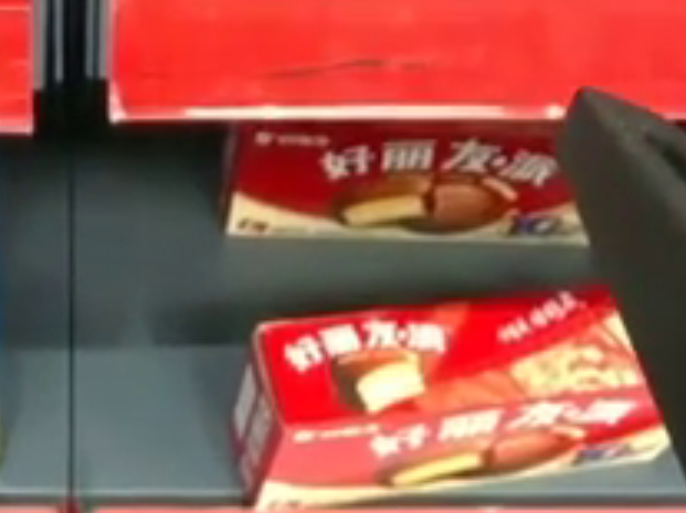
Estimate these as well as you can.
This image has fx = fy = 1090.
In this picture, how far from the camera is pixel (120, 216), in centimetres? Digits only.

68.7

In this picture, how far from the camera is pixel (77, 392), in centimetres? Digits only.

62.2

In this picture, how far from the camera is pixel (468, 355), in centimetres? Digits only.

57.4

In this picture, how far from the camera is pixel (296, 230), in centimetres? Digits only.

70.0

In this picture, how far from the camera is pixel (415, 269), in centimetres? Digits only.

71.1

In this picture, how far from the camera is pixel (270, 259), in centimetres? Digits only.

69.3

